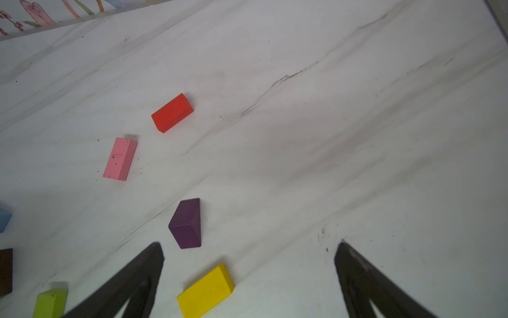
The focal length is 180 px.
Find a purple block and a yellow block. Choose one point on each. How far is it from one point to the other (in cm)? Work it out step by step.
Purple block: pixel (184, 226), depth ~ 21.4 cm
Yellow block: pixel (214, 287), depth ~ 20.3 cm
Gap across the image ~ 7.2 cm
Depth gap = 21.4 - 20.3 = 1.1 cm
Distance = sqrt(gap across the image**2 + depth gap**2) = sqrt(7.2**2 + 1.1**2) = 7.3 cm
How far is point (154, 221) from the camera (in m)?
0.251
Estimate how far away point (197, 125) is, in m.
0.282
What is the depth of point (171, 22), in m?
0.356
